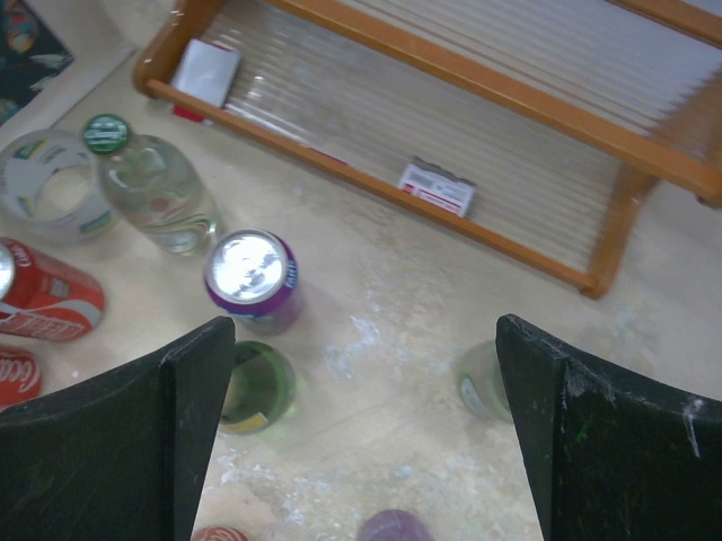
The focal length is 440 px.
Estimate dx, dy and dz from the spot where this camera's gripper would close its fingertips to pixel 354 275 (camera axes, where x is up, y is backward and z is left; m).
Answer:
(0.017, -0.274, 0.012)

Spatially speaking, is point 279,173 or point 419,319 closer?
point 419,319

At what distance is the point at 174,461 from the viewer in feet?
0.336

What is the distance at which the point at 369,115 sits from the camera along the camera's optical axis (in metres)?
0.467

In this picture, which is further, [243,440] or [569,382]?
[243,440]

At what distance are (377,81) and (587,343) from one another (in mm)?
345

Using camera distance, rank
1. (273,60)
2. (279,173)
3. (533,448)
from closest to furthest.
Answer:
(533,448), (279,173), (273,60)

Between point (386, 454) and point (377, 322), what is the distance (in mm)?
116

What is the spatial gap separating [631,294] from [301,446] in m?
0.350

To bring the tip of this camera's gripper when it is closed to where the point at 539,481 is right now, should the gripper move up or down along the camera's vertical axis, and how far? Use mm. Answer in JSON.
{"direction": "down", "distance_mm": 37}

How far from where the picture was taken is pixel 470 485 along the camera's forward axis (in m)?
0.385

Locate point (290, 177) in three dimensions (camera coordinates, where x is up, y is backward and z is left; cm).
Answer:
(9.9, -44.4, 7.8)

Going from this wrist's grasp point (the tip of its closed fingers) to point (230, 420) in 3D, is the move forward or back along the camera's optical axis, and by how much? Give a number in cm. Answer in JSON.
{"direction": "forward", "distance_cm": 12.6}

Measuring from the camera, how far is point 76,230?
38.7cm

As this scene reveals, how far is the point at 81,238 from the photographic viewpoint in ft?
1.316

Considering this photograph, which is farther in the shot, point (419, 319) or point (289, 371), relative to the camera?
point (419, 319)

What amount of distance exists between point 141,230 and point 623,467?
1.137 feet

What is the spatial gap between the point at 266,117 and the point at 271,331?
22.4cm

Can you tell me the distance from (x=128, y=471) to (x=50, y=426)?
0.083 feet

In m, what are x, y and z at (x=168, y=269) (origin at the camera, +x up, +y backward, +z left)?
(0.006, -0.413, 0.187)

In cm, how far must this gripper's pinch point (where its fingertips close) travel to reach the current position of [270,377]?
16.6

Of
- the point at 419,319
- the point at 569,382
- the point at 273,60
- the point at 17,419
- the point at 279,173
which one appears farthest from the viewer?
the point at 273,60

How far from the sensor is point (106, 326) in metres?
0.397

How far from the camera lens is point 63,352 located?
0.389 metres

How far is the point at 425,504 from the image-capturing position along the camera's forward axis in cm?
37.9

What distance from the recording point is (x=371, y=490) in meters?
0.379

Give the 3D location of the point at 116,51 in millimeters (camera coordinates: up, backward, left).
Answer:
(236, -459, 264)
